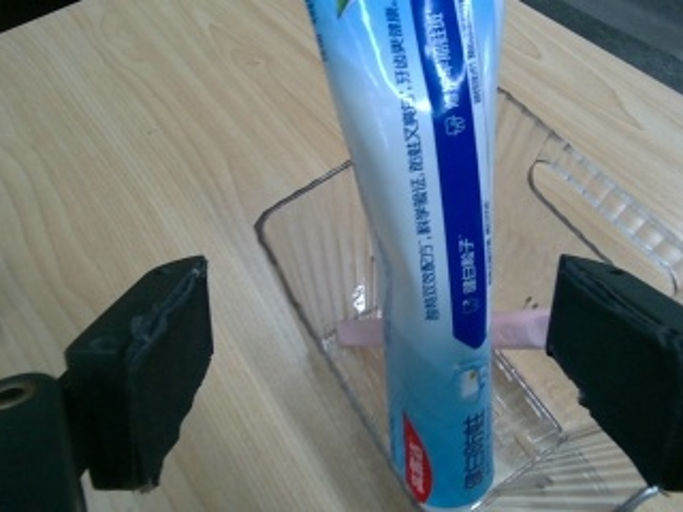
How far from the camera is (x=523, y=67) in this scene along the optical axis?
12.67 inches

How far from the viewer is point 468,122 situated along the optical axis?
117 mm

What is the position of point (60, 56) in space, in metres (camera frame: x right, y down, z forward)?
(-0.214, -0.153, 0.351)

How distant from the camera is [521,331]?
146mm

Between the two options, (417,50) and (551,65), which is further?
(551,65)

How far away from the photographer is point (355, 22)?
0.113 meters

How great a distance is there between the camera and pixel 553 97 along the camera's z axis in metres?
0.307

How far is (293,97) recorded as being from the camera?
1.035ft

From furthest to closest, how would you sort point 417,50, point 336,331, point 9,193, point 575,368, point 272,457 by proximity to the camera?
point 9,193 > point 336,331 > point 272,457 > point 417,50 > point 575,368

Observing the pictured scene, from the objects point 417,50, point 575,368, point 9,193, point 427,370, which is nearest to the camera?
point 575,368

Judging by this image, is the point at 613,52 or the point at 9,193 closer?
the point at 9,193

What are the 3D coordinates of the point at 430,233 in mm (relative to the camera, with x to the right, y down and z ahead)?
(23, -6, 121)

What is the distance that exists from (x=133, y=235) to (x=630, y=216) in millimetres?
241

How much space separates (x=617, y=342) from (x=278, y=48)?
0.330 metres

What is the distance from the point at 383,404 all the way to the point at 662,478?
150 millimetres

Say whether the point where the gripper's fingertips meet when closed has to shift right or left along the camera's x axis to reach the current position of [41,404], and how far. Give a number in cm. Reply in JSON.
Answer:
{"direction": "left", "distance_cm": 4.7}

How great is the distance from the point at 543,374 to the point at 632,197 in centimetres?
12.5

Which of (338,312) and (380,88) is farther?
(338,312)

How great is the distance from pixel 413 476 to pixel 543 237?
3.65 inches

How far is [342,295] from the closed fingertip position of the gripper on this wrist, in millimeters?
91

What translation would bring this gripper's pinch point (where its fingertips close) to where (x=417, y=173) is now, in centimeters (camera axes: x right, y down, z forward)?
(1.1, -2.7, 0.6)

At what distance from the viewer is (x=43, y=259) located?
25.9cm

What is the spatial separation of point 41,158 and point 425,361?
0.289 m

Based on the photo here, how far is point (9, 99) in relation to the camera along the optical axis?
330 millimetres

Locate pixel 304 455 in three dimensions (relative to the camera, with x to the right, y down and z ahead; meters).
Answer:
(-0.016, 0.087, 0.202)

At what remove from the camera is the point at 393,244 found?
0.422 feet

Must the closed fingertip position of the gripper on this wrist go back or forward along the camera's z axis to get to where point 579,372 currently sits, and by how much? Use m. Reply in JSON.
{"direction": "back", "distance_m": 0.026}
